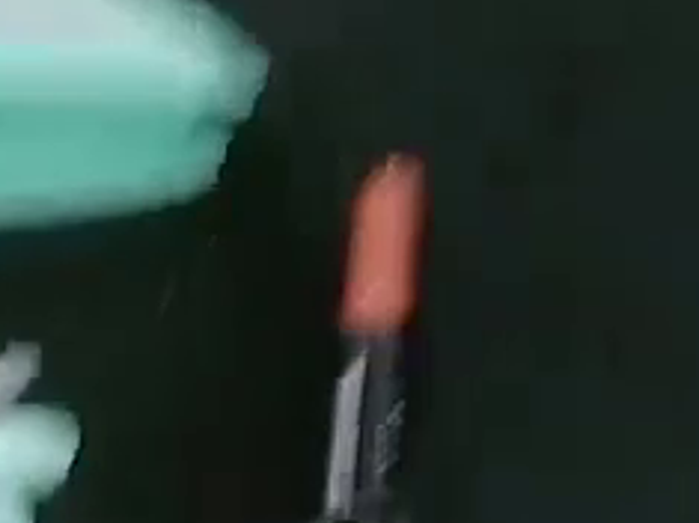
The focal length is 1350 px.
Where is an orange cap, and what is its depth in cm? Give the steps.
Location: (388, 215)
Edge pixels: (375, 333), (393, 155)
Size in pixels = sqrt((393 - 375)^2 + (333 - 155)^2) = 179 px
Actual size ≈ 3.0 cm
Distance from the camera = focal length * actual size / size in pixels = 1350 * 3.0 / 179 = 22.6 cm
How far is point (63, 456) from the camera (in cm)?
21.0
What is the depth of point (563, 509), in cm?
21.3
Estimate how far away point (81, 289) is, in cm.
21.4
